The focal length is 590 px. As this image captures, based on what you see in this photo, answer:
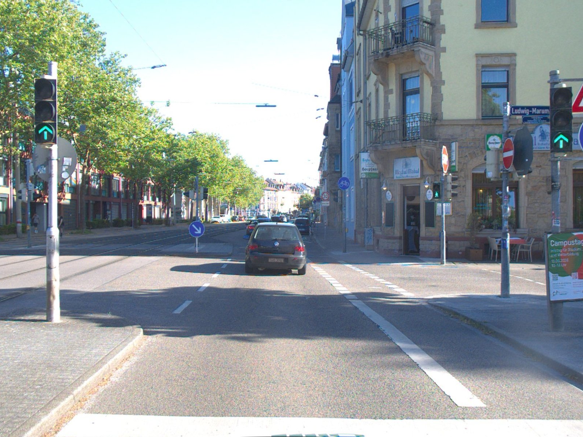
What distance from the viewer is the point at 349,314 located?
957cm

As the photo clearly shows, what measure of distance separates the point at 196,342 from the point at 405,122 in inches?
747

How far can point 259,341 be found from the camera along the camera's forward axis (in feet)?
24.2

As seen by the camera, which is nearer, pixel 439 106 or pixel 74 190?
pixel 439 106

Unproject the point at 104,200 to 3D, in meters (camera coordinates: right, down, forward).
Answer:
(-23.43, -2.18, 73.55)

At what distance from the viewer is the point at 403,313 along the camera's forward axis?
32.3 feet

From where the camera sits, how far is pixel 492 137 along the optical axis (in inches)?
886

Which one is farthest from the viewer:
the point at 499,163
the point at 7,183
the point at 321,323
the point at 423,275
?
the point at 7,183

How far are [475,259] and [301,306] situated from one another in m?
13.2

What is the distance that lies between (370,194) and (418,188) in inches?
285

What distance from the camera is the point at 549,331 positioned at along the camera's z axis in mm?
7791

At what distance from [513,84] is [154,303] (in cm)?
1757

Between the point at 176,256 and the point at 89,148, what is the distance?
35710 mm

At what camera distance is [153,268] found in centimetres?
1707

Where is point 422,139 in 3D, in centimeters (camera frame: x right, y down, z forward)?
(515, -297, 2324)

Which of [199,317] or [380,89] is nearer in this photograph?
[199,317]

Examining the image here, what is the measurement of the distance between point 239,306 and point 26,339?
4.08 m

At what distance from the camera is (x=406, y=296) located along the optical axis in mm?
12243

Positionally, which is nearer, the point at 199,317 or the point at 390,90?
the point at 199,317

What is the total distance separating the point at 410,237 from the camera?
26.9 m

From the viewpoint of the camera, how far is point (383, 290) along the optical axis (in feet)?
43.3

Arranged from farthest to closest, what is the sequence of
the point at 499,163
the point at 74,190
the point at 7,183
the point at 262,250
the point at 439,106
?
the point at 74,190 → the point at 7,183 → the point at 439,106 → the point at 262,250 → the point at 499,163

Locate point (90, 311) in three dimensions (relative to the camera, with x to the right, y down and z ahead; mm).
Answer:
(-3166, 1392, 9247)
